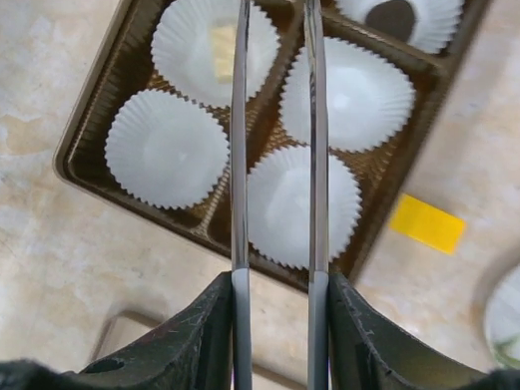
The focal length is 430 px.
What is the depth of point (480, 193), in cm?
30.4
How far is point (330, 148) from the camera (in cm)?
28.5
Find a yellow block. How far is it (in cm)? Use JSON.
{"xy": [428, 223], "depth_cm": 28.2}
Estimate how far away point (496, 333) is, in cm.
30.2
